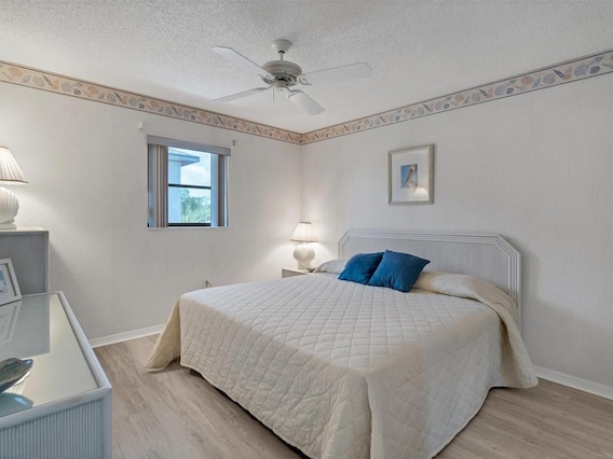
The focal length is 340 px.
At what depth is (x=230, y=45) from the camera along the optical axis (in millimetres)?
2375

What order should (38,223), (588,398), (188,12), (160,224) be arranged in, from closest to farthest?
1. (188,12)
2. (588,398)
3. (38,223)
4. (160,224)

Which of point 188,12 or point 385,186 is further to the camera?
point 385,186

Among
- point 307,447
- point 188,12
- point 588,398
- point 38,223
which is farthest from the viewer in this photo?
point 38,223

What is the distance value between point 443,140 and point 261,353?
104 inches

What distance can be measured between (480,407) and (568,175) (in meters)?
1.85

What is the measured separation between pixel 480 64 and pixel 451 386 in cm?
235

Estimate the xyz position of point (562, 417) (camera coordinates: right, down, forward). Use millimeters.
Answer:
(1635, 1202, 2136)

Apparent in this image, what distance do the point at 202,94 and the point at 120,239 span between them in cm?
164

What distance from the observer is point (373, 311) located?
90.3 inches

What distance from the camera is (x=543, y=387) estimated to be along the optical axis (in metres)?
2.54

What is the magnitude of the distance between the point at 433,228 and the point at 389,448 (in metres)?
2.34

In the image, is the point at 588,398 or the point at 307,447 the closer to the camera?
the point at 307,447

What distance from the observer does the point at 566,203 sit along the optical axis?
2.58 metres

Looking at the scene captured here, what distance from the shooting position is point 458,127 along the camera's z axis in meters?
3.20

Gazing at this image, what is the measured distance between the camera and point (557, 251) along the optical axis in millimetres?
2632

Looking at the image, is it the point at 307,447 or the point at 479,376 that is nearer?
the point at 307,447

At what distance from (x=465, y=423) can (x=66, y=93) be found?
4.00 meters

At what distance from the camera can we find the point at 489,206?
9.84ft

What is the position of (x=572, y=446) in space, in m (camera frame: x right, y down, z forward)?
(1.47, 1.21, 1.86)

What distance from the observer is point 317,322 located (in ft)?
6.75

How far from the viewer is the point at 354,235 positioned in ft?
13.4

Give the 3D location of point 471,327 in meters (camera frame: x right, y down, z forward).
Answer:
(1.05, 0.62, 2.14)
